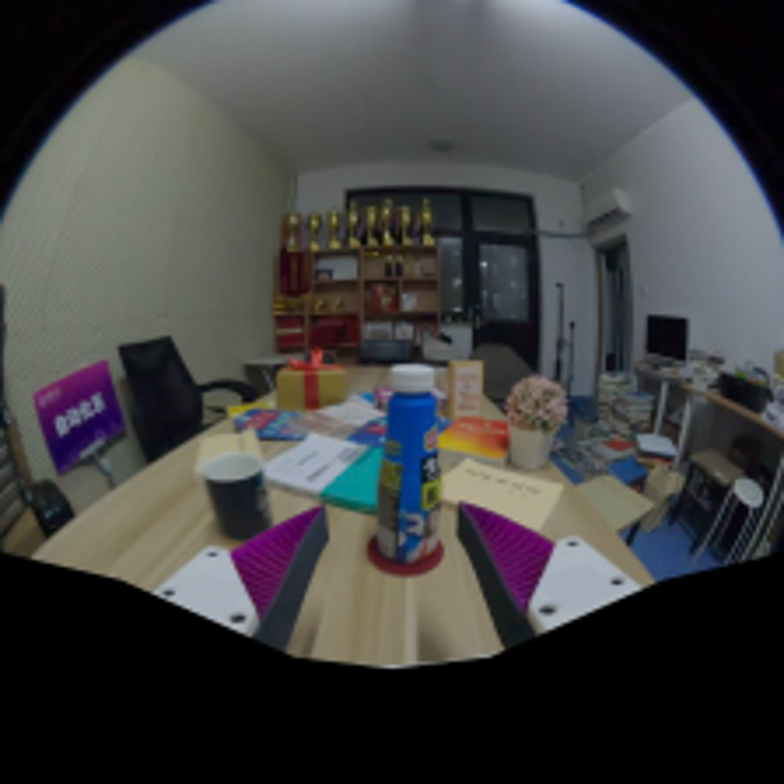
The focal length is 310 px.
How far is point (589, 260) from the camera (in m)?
3.101
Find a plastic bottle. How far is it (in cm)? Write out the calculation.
Pixel: (411, 484)
Endpoints: (383, 463), (435, 463)
Span in the image = 435 − 383 = 52 px
True span ≈ 4.9 cm
Depth = focal length × true span / span in the image = 310 × 4.9 / 52 = 29.2 cm
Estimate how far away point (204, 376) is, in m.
2.029
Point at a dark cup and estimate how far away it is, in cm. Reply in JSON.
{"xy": [246, 512], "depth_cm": 29.5}
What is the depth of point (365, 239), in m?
3.042
